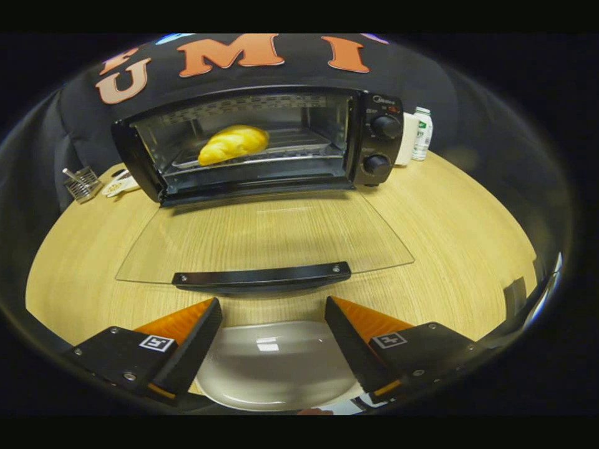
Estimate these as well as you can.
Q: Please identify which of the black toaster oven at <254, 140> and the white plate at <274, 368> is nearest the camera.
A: white plate
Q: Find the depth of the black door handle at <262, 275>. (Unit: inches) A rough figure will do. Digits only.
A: 6
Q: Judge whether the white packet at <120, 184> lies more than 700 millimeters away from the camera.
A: No.
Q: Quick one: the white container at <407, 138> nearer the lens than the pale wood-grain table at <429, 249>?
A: No.
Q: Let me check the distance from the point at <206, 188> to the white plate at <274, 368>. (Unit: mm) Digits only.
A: 268
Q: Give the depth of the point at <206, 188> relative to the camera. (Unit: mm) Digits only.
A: 269
